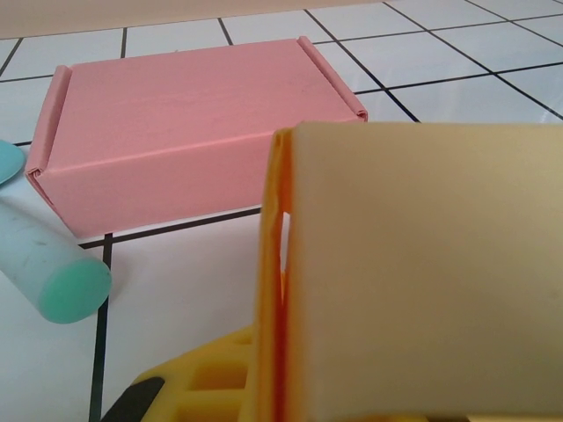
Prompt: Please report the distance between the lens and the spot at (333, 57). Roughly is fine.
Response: 31cm, roughly.

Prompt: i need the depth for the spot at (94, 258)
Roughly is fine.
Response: It's roughly 13cm from the lens.

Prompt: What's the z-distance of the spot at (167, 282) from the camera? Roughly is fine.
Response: Somewhere near 15cm.

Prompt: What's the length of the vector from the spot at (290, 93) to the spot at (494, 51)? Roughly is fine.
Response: Around 25cm.

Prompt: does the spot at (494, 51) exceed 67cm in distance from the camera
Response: No

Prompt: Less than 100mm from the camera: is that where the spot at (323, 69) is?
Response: No

